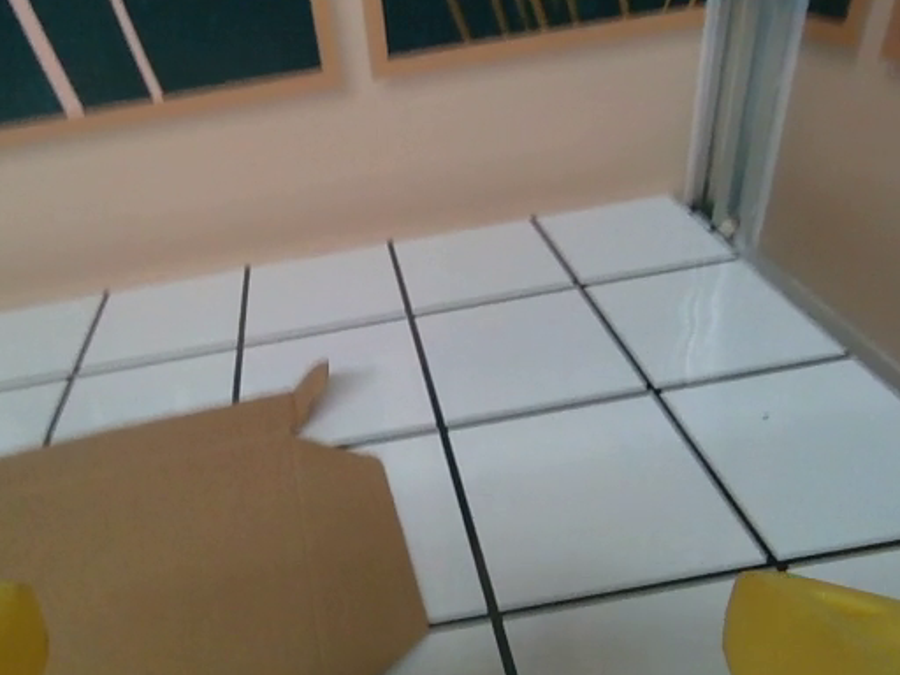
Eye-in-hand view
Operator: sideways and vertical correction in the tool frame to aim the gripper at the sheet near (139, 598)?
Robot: 90 millimeters left and 131 millimeters down
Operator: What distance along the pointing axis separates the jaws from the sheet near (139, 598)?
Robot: 131 millimeters
